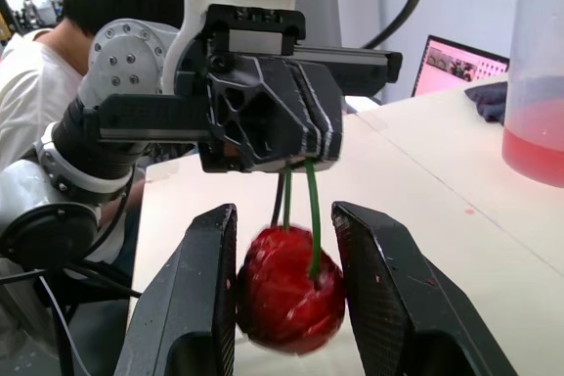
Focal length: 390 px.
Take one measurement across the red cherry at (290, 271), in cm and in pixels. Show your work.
Actual size ~ 2.9 cm
Edges: (290, 227), (290, 352)
Size in pixels = 352 - 227 = 125 px
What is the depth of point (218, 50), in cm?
13.0
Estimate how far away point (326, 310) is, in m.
0.082
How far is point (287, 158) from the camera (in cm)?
8.0
